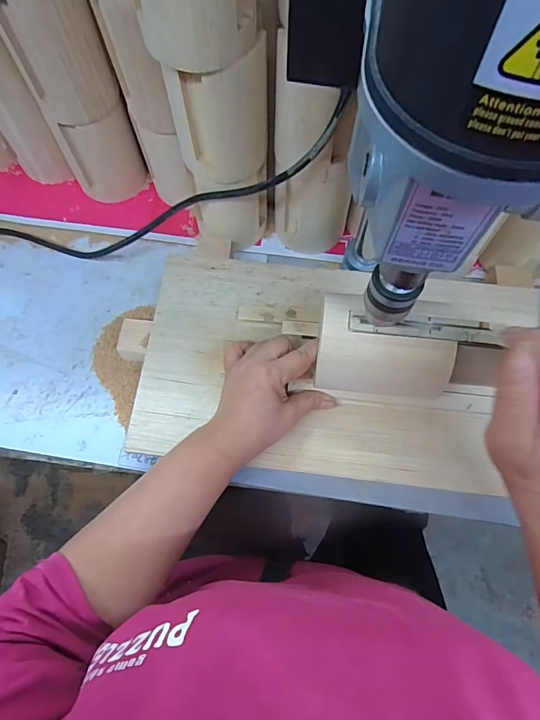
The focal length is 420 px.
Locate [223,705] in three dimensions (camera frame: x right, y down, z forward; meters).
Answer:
(-0.019, 0.140, 0.155)

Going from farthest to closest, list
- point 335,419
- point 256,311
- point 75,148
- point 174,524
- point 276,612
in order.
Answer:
1. point 75,148
2. point 256,311
3. point 335,419
4. point 174,524
5. point 276,612

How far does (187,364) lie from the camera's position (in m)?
0.399

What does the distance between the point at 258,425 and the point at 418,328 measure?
141 millimetres

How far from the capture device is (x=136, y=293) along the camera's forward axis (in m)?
0.473

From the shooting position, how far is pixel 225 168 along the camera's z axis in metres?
0.390

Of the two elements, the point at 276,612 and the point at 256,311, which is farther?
the point at 256,311

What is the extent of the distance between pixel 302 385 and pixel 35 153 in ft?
1.347

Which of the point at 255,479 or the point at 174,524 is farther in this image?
the point at 255,479

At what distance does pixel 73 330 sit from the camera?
1.472ft

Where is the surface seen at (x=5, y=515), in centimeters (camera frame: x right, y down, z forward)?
(-66.4, 39.3, 100.9)

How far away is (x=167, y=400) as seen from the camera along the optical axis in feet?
1.259

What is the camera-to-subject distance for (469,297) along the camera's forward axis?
426 mm

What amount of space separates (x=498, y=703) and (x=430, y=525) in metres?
0.892

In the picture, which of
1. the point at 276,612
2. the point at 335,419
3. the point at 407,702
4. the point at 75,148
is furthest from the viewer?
the point at 75,148

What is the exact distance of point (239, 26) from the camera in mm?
296

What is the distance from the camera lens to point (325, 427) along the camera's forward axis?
37.2cm

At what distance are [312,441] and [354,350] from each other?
98 mm

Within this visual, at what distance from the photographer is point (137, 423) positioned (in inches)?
14.72

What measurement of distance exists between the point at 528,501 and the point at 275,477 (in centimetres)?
20.9

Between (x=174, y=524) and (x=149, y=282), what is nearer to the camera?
(x=174, y=524)

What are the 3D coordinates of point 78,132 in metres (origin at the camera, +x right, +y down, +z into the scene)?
(-0.192, -0.224, 0.446)

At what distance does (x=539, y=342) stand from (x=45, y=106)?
1.547 ft
